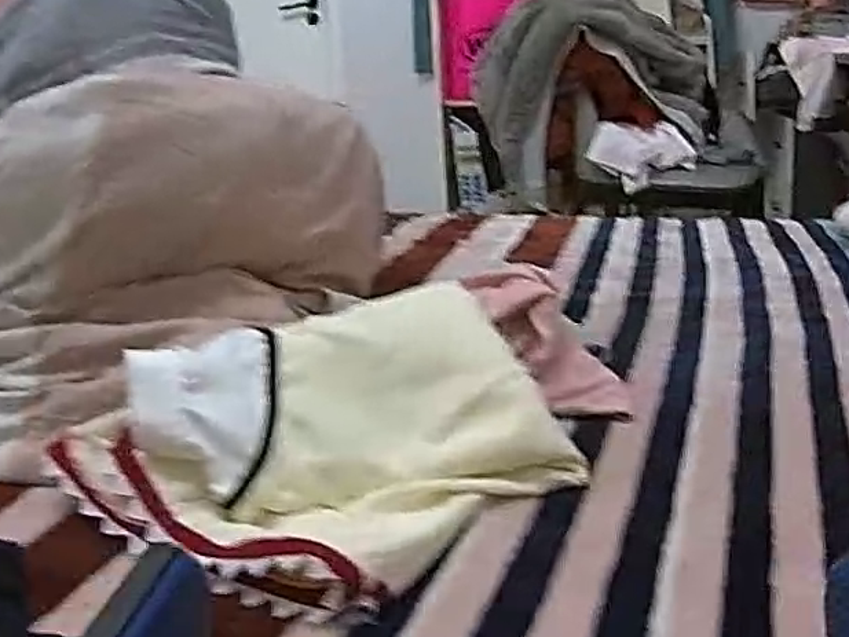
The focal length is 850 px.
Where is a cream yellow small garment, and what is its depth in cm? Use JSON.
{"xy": [359, 432], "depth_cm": 59.9}
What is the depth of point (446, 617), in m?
0.475
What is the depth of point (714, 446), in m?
0.674
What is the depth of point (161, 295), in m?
0.688
